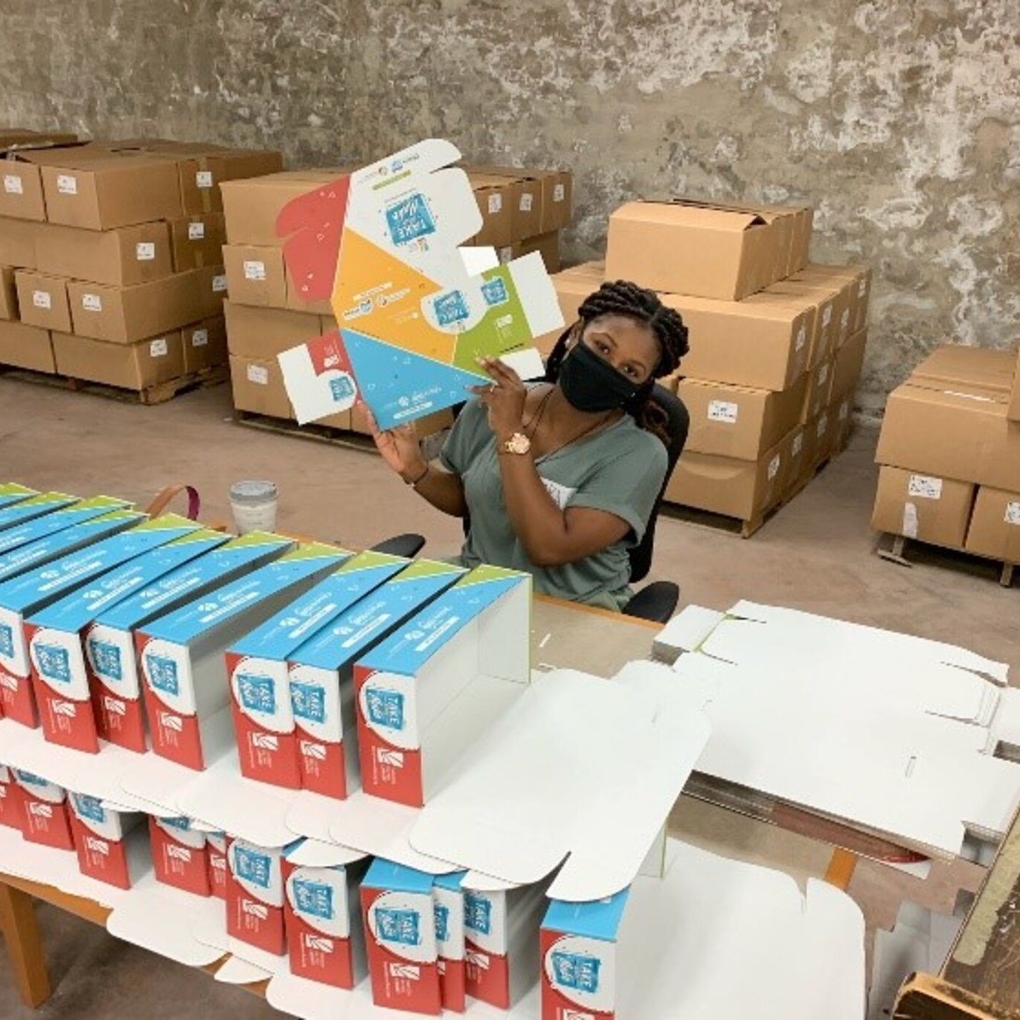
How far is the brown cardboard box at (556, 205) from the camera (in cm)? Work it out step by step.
Edge pixels: (556, 170), (556, 231)
Physical size ≈ 28.4 cm
Apparent size = 231 - 170 = 61 px
Focal length ≈ 1070 px
Distance from the camera = focal length * physical size / apparent size = 1070 * 28.4 / 61 = 498.2 cm
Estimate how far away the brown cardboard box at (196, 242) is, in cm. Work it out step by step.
Edge pixels: (169, 245), (225, 238)
Physical size ≈ 27.2 cm
Apparent size = sqrt((225 - 169)^2 + (245 - 238)^2) = 56 px
Distance from the camera = focal length * physical size / apparent size = 1070 * 27.2 / 56 = 519.7 cm
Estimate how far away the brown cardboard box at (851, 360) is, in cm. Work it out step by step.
Edge pixels: (856, 332), (844, 401)
Physical size ≈ 29.3 cm
Apparent size = sqrt((856 - 844)^2 + (401 - 332)^2) = 70 px
Distance from the camera = focal length * physical size / apparent size = 1070 * 29.3 / 70 = 447.9 cm
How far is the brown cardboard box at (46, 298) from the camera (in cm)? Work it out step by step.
Edge pixels: (41, 273), (42, 328)
Physical size ≈ 26.1 cm
Apparent size = sqrt((42 - 41)^2 + (328 - 273)^2) = 55 px
Distance from the camera = focal length * physical size / apparent size = 1070 * 26.1 / 55 = 507.8 cm
